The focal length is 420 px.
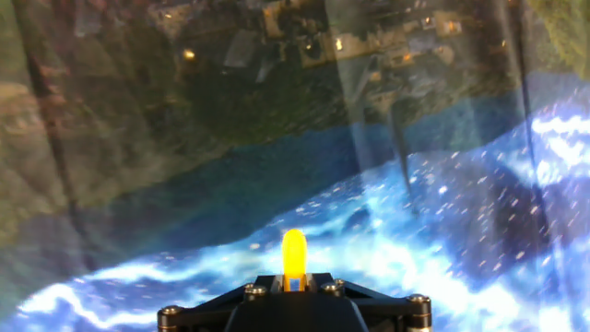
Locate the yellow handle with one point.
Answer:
(294,251)

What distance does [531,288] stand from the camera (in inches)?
13.11

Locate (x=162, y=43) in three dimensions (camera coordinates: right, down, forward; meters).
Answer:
(-0.096, -0.090, 0.294)

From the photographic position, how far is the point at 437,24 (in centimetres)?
30.6

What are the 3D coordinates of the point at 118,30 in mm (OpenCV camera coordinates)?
(-125, -98, 292)

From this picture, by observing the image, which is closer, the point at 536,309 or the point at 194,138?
the point at 194,138

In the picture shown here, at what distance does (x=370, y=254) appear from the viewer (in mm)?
321

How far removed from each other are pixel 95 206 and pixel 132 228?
30 millimetres

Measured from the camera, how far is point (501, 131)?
0.32m

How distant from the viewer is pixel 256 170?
1.011 feet

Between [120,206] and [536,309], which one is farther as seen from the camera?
[536,309]

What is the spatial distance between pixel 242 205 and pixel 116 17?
0.16m

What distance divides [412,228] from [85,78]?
10.33 inches

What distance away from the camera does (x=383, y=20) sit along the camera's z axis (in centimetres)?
30.3

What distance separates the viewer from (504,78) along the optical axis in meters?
0.31

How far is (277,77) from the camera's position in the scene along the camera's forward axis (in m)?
0.30

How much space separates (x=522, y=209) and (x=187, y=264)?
260mm
